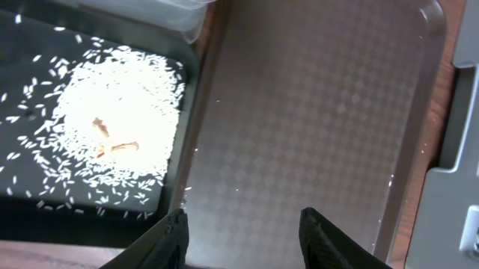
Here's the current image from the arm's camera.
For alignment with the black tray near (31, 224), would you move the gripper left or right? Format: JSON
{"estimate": "left"}

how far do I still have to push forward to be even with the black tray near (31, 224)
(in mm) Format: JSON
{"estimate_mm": 80}

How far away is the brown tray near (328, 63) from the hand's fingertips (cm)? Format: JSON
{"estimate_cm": 25.4}

